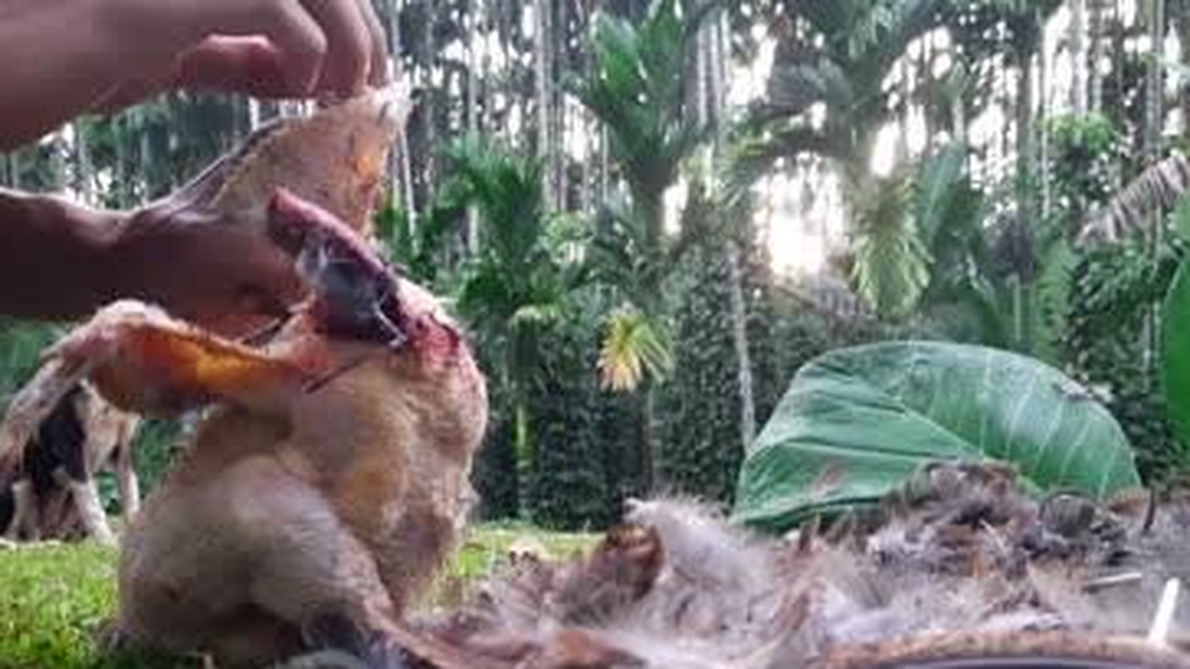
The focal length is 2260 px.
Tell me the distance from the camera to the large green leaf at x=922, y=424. about 7 ft
